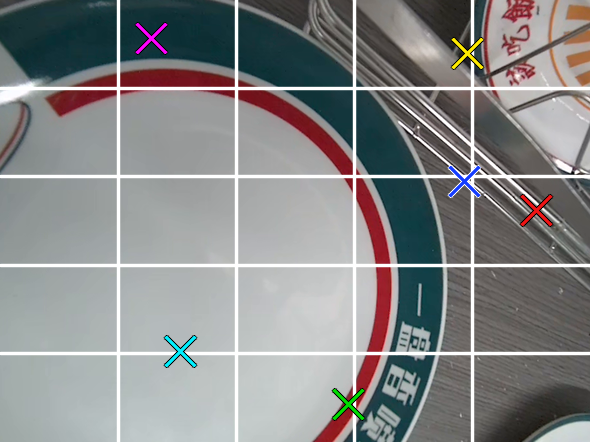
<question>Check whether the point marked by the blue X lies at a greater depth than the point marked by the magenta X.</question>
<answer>Yep.</answer>
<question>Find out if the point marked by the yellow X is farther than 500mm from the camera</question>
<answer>Nope.</answer>
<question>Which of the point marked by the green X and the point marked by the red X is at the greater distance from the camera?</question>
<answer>point marked by the red X</answer>
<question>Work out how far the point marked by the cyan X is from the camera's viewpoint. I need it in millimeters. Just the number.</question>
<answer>176</answer>
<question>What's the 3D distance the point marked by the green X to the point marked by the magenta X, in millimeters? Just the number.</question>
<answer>152</answer>
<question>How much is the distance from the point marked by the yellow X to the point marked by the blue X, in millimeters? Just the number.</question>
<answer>67</answer>
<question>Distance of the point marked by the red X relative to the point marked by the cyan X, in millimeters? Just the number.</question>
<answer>218</answer>
